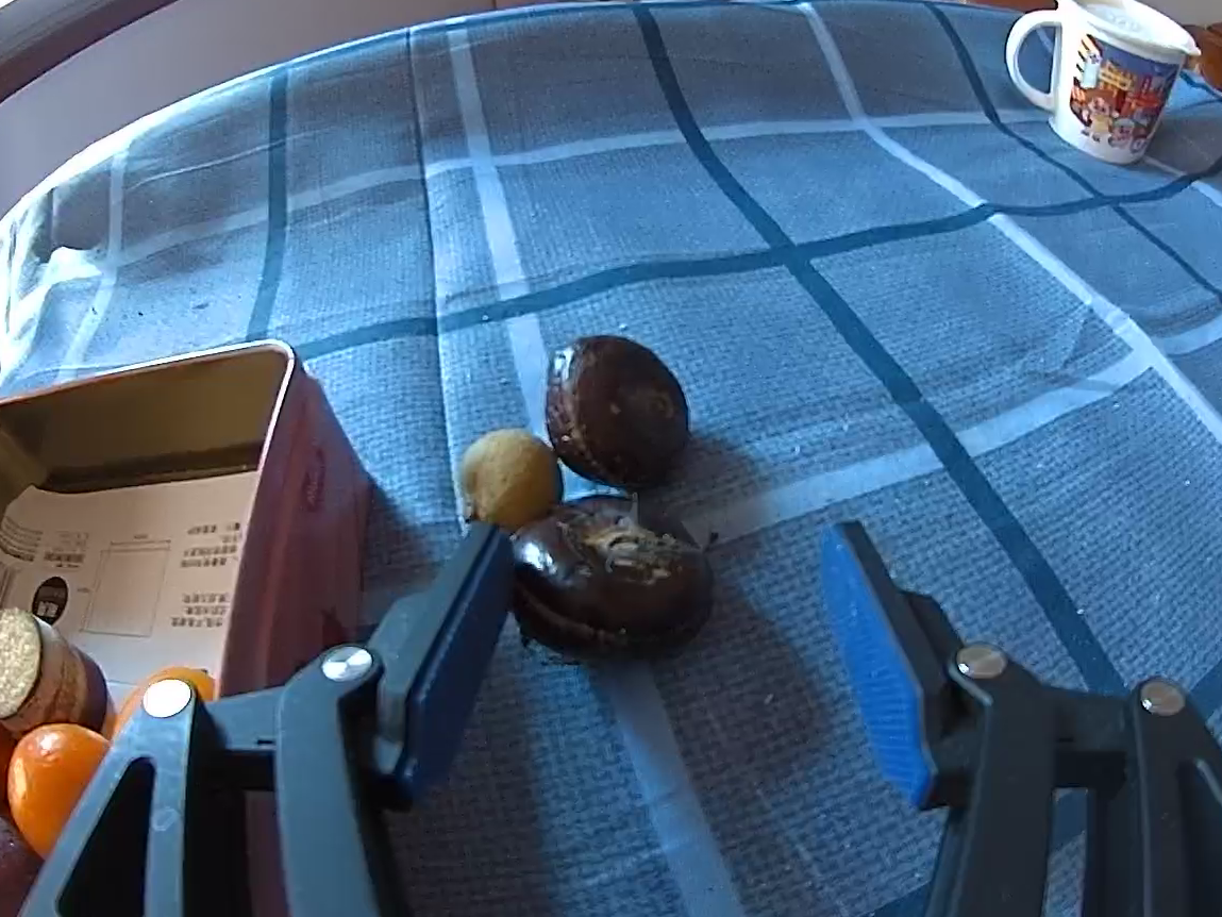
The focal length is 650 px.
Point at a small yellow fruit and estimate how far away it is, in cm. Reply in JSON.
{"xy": [514, 474], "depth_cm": 14.6}
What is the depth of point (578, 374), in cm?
15.6
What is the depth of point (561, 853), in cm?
10.2
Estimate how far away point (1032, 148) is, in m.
0.34
